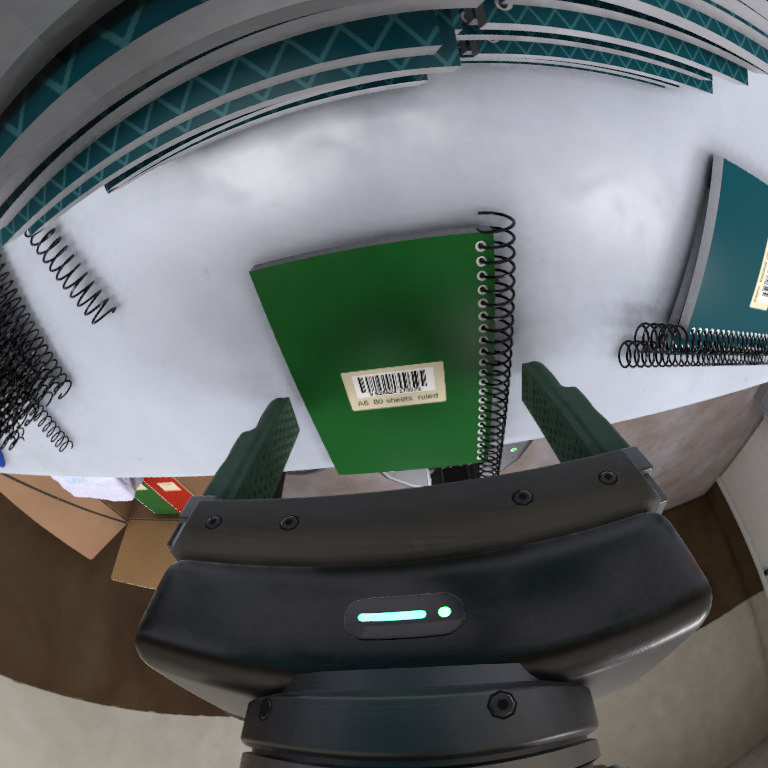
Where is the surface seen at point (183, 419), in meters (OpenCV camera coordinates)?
(-0.130, 0.023, 0.199)

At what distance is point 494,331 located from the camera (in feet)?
0.470

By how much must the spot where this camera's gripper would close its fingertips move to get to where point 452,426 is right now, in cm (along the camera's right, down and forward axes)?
(2.7, 1.7, 2.7)

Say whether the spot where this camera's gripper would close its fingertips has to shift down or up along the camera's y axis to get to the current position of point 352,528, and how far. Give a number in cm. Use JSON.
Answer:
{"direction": "down", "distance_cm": 2.3}

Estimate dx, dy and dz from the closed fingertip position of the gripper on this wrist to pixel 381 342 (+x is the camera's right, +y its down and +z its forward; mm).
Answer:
(-12, -25, -10)

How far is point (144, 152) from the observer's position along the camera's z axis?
0.043 meters

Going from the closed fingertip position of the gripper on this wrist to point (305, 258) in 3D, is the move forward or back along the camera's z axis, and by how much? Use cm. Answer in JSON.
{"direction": "back", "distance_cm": 3.6}

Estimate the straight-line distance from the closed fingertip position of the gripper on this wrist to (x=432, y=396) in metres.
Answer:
0.018

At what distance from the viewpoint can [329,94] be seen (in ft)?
0.210

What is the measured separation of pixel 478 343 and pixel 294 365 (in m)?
0.087

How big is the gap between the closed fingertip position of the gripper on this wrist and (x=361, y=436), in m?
0.048

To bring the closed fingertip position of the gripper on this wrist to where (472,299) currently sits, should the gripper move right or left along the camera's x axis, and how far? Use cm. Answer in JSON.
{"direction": "right", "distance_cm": 2.6}

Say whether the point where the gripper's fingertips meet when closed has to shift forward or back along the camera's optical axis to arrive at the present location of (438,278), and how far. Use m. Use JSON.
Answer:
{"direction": "back", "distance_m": 0.031}

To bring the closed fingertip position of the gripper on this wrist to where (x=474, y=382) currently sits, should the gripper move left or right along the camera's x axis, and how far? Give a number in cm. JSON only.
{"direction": "right", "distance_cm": 3.4}

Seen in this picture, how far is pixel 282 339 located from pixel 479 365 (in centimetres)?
9.2

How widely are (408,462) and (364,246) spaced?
0.448 ft

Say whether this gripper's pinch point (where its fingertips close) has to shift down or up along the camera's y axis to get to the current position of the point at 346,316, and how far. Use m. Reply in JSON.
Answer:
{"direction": "up", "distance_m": 0.035}

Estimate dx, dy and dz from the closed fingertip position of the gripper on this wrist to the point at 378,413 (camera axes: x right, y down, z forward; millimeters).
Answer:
(-14, 9, 21)

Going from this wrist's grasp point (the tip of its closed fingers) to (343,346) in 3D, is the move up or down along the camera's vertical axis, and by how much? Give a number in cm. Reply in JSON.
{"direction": "up", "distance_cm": 2.4}

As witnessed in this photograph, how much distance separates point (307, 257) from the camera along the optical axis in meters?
0.128
